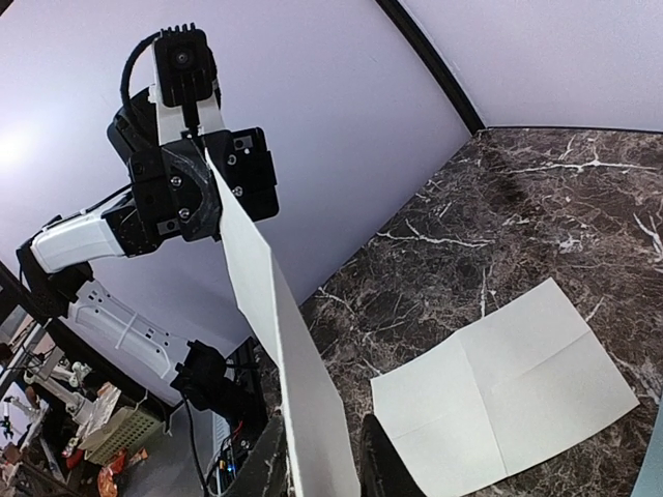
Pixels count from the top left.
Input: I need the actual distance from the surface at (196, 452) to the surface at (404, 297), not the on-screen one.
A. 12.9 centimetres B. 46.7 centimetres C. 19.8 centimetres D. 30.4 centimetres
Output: B.
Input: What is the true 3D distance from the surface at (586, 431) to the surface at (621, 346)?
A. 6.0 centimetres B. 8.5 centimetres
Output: B.
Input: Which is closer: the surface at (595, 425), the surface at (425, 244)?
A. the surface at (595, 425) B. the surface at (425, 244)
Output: A.
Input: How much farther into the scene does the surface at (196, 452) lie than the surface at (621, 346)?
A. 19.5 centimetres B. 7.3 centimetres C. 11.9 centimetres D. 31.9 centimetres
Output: D.
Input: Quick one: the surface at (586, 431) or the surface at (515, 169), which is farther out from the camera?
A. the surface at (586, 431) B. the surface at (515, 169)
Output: B.
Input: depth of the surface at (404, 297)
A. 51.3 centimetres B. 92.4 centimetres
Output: A.
